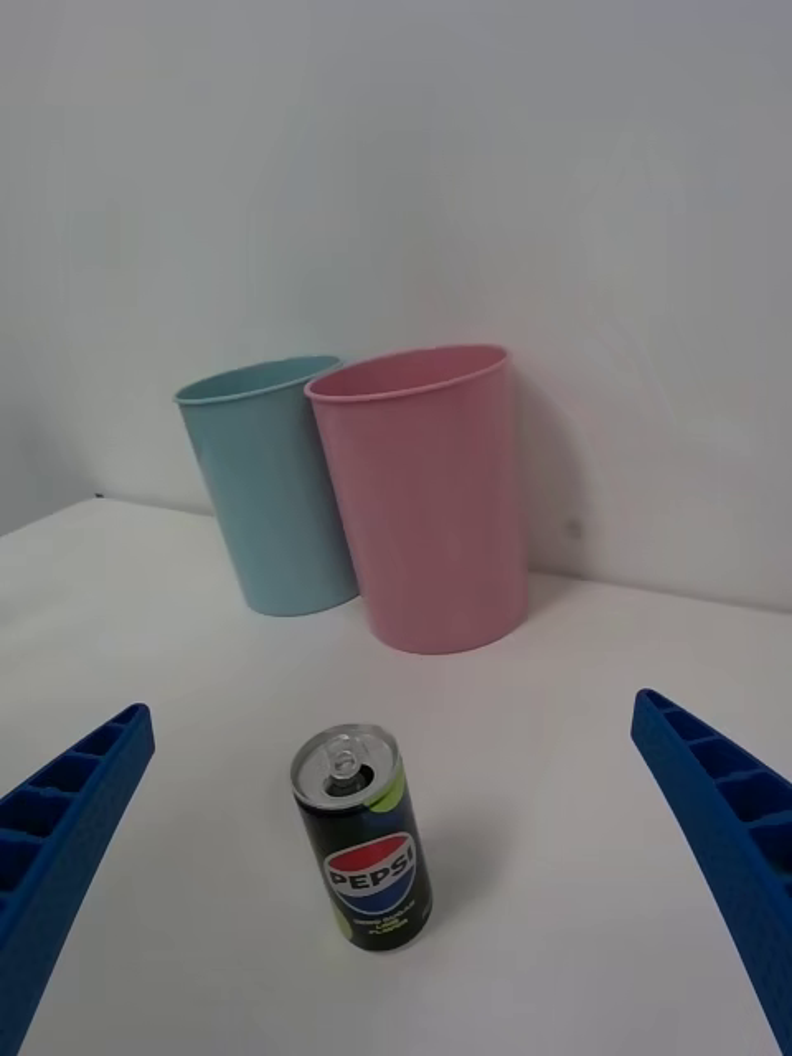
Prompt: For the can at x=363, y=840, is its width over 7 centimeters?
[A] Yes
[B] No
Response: [B] No

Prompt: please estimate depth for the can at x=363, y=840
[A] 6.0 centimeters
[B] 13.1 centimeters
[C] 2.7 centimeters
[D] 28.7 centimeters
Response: [D] 28.7 centimeters

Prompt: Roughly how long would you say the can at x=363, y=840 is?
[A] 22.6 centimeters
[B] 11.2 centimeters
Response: [B] 11.2 centimeters

